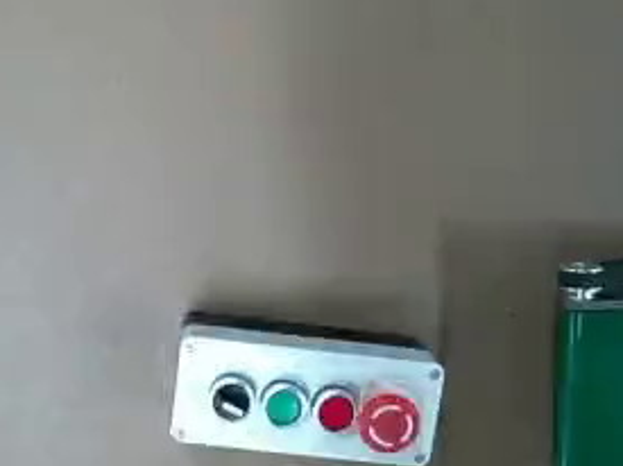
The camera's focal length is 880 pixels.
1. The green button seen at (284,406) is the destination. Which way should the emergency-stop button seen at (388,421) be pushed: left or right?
Left.
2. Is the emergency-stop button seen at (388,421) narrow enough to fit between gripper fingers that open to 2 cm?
No.
